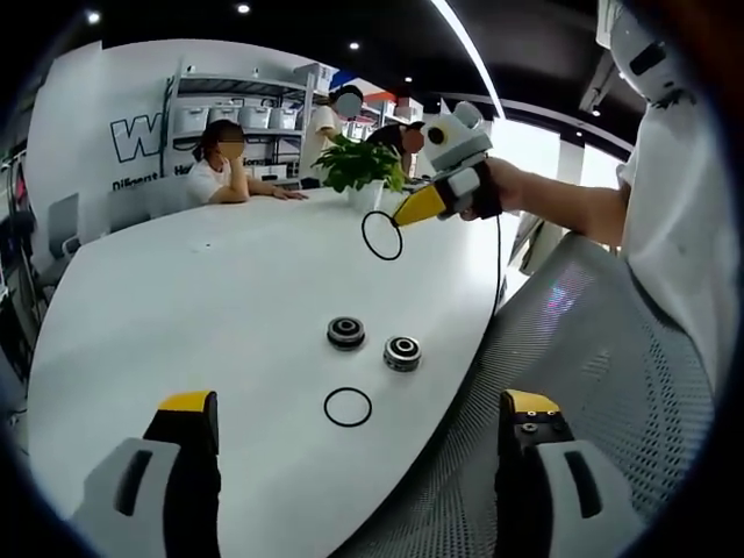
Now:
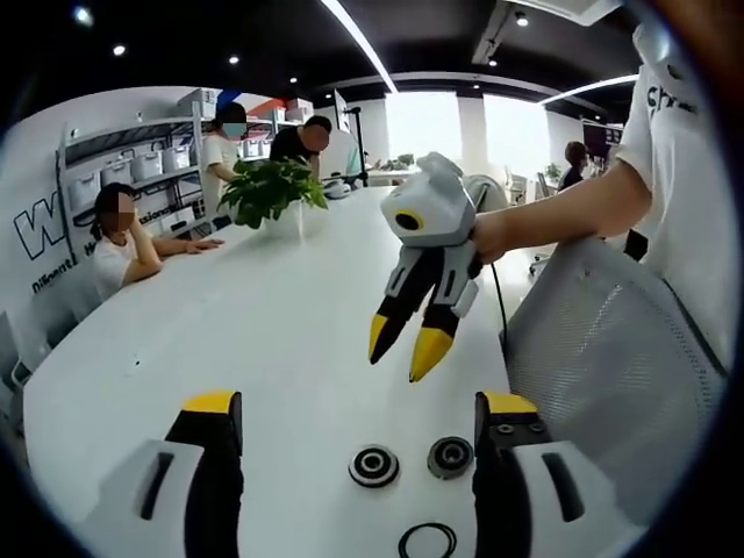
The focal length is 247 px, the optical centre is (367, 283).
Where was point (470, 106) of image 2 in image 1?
[571, 152]
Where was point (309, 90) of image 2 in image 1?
[422, 92]
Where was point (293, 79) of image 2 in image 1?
[408, 78]
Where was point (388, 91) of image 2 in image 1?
[497, 115]
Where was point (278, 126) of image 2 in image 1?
[385, 118]
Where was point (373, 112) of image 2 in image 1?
hidden
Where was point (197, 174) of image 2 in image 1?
[299, 139]
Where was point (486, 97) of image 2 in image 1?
[587, 147]
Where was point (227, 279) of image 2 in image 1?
[302, 219]
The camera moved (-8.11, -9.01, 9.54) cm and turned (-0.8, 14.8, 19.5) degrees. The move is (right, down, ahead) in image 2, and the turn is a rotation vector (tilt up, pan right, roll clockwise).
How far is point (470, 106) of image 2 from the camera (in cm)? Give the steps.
In image 1: (571, 152)
Lens distortion: too large to triangulate
Depth by eye ≈ 416.3 cm
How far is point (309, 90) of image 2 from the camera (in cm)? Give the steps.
In image 1: (422, 92)
Lens distortion: too large to triangulate
Depth by eye ≈ 391.9 cm
